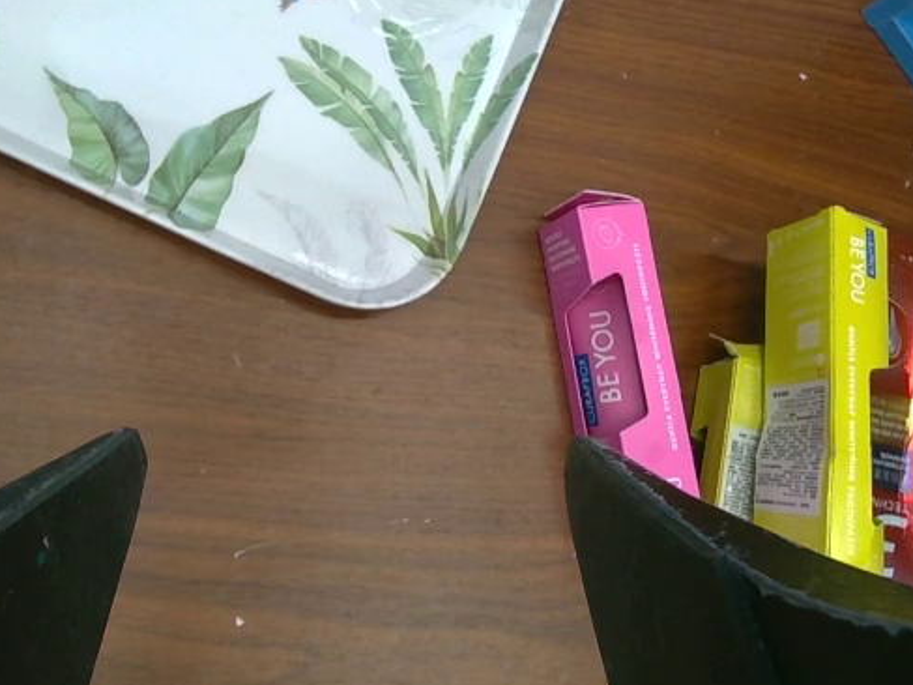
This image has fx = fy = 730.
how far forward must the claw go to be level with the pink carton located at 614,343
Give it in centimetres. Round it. About 12 centimetres.
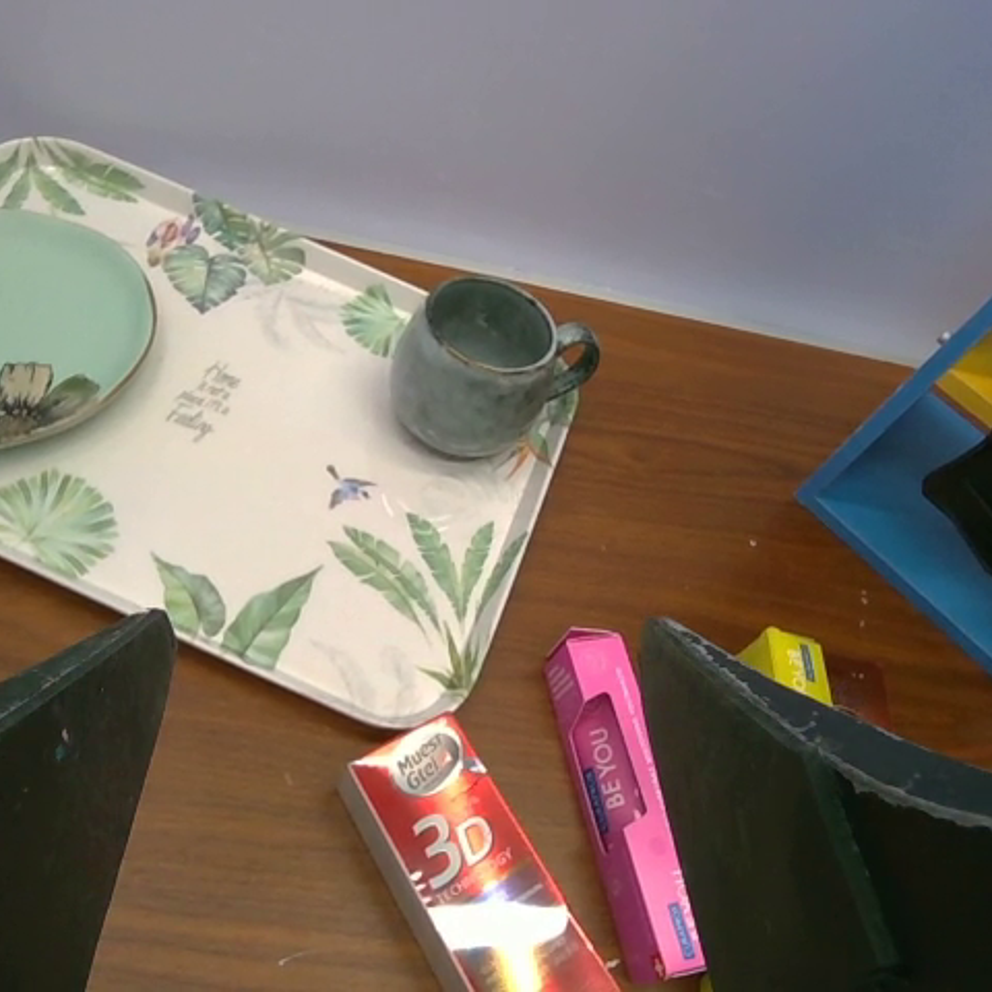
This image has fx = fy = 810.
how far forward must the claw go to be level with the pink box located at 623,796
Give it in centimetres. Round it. About 7 centimetres.
